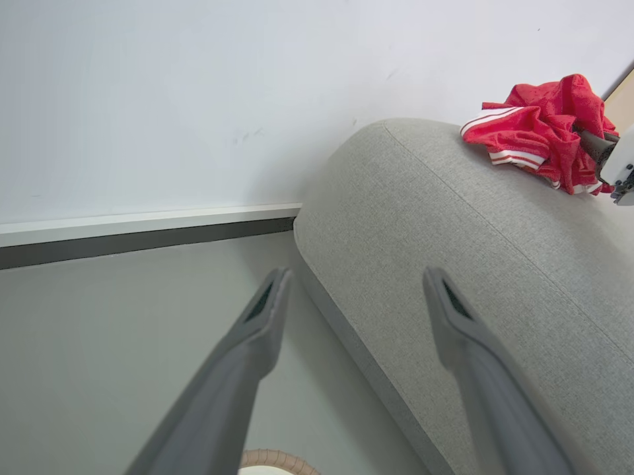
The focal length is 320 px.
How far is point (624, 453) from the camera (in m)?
0.25
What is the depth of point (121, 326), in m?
0.41
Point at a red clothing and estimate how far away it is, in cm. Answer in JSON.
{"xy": [523, 126], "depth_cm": 40.0}
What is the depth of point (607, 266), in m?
0.32
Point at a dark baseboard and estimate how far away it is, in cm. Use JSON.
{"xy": [65, 249], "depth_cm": 42.3}
